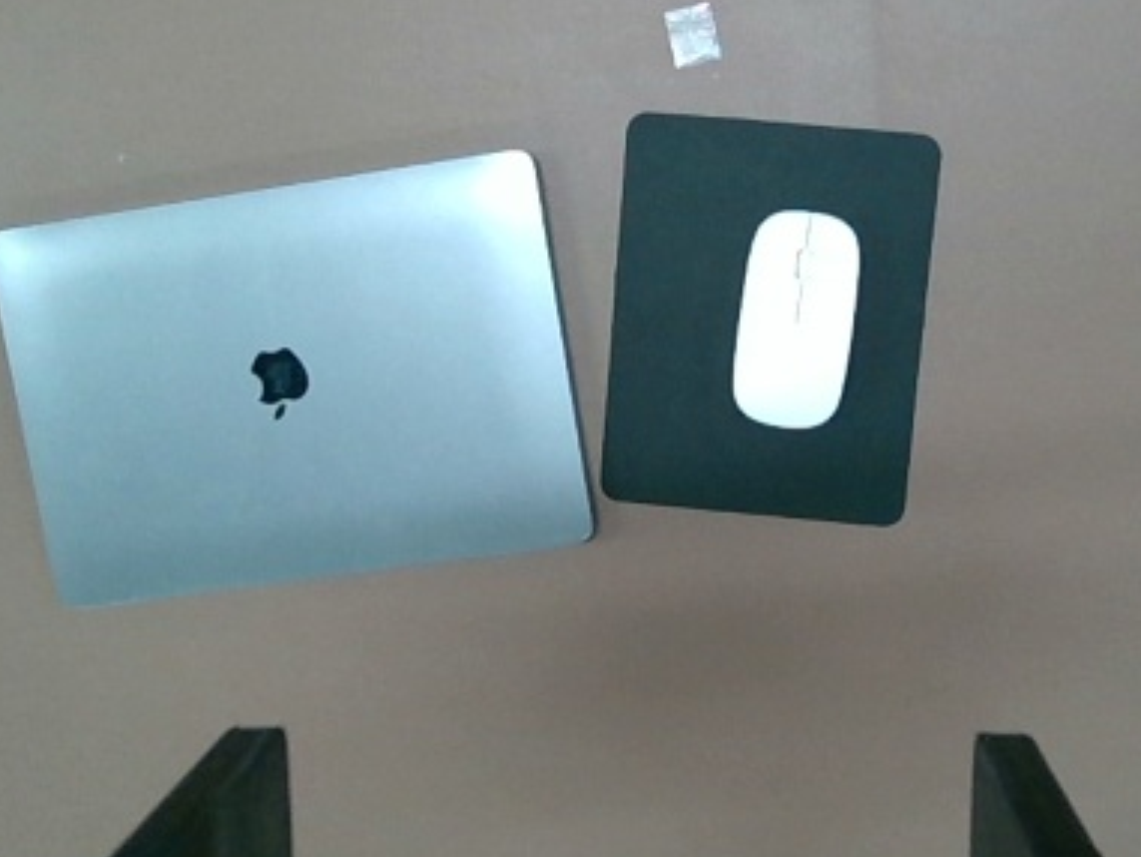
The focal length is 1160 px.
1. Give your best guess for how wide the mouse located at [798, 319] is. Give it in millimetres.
It's about 58 millimetres across.
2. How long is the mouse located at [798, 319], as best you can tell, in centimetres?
It's about 11.2 centimetres long.
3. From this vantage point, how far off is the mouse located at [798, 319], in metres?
Its depth is about 0.607 metres.
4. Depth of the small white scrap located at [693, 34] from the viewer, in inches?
That's 23.4 inches.
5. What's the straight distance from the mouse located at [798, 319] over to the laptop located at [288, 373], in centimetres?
Looks like 26.7 centimetres.
